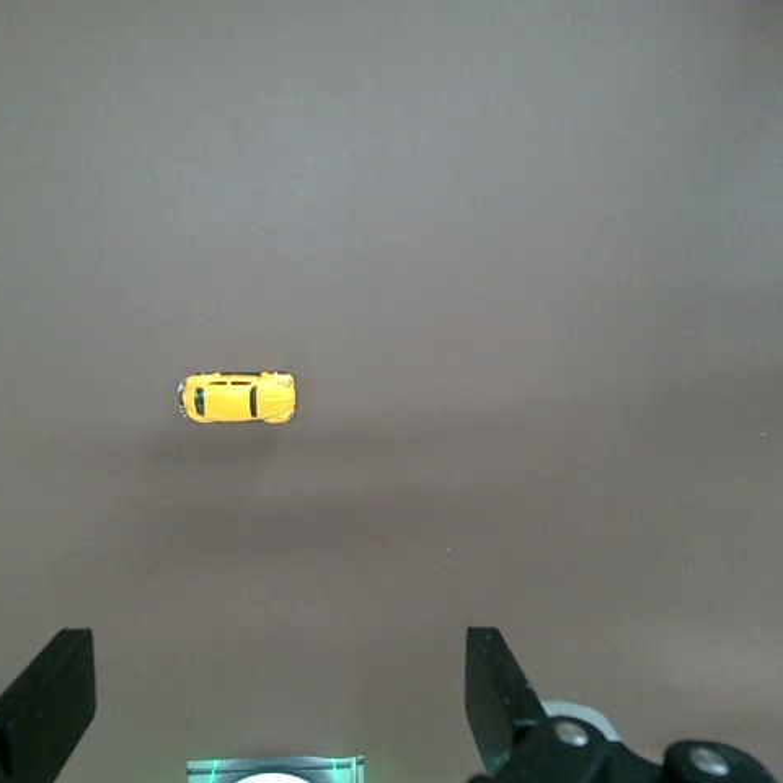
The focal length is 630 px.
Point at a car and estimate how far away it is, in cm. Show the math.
Pixel: (237, 397)
Edges: (180, 398), (296, 398)
Span in pixels = 296 - 180 = 116 px
Physical span ≈ 10.8 cm
Depth = focal length · physical span / span in pixels = 630 · 10.8 / 116 = 58.7 cm
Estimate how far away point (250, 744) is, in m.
0.69
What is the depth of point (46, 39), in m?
0.55
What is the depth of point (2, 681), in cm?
66.6
